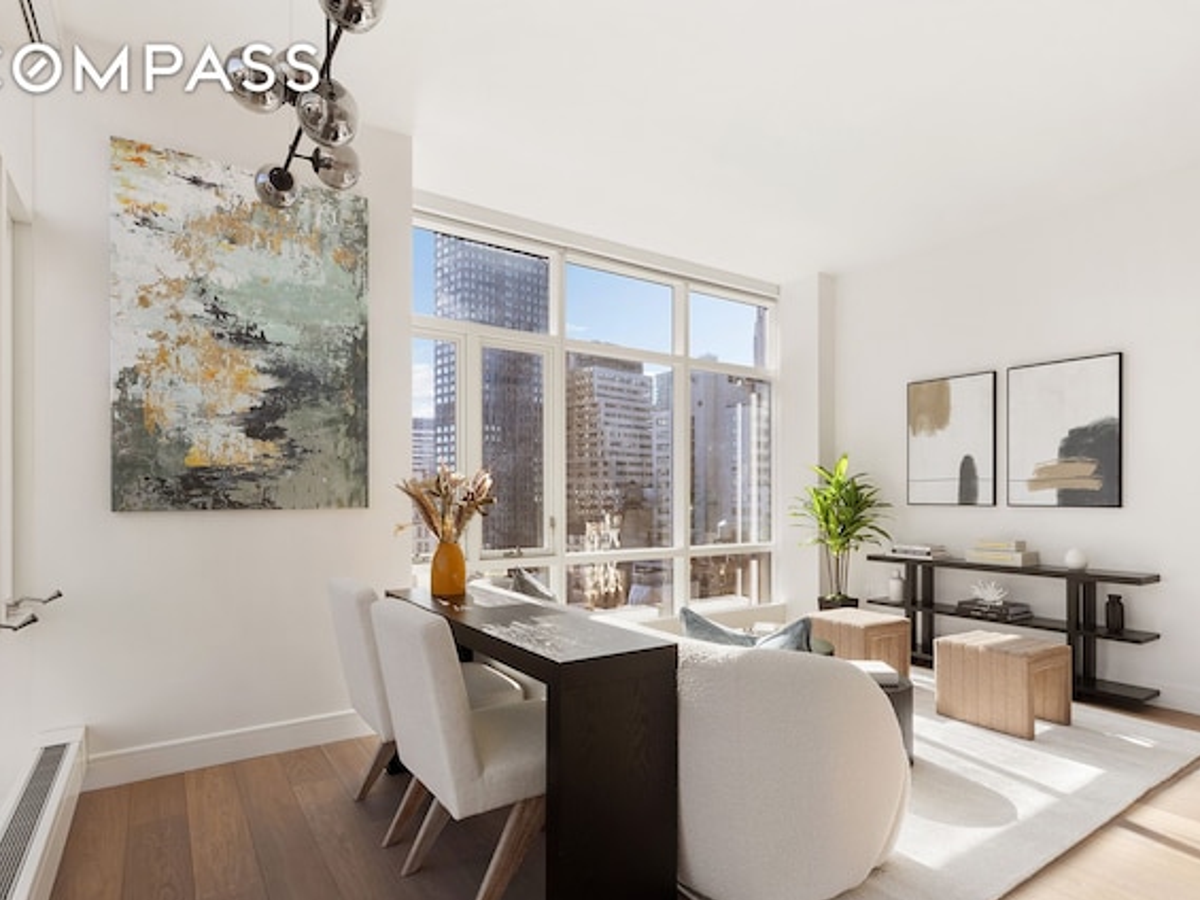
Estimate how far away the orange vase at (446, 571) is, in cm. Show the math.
Edges: (449, 541), (449, 601)
Actual size ≈ 24.2 cm
Size in pixels = 601 − 541 = 60 px
Focal length ≈ 700 px
Depth = focal length × actual size / size in pixels = 700 × 24.2 / 60 = 282.3 cm
